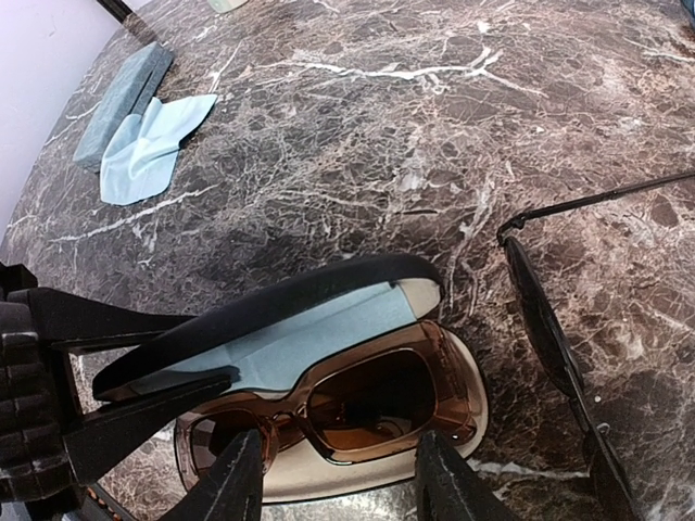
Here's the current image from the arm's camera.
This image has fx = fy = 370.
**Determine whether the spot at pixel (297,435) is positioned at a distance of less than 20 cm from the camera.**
yes

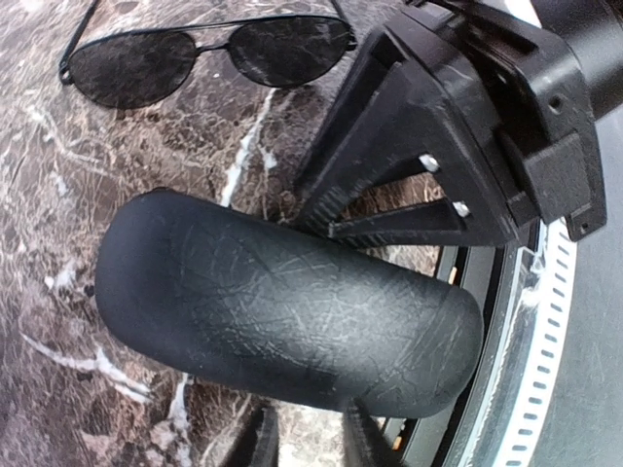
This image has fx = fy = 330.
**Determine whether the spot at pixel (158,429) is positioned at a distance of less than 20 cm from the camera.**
yes

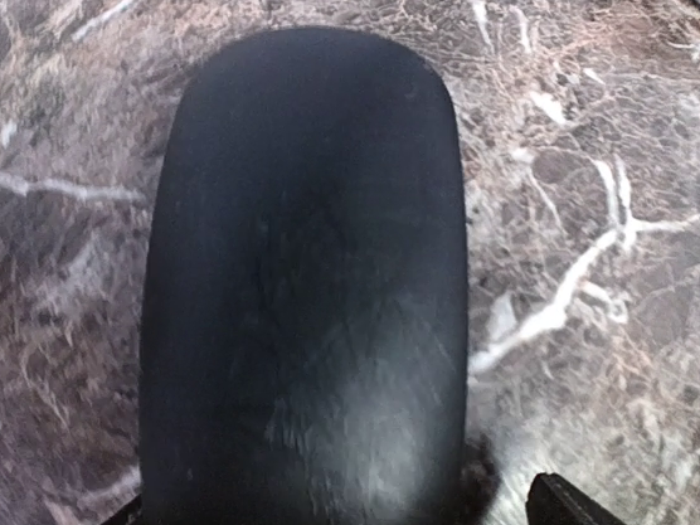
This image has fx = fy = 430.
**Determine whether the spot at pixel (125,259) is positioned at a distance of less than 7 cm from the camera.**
no

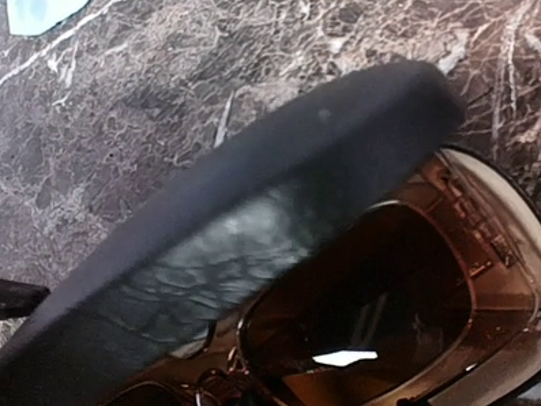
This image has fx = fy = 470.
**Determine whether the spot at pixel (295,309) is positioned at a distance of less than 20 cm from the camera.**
yes

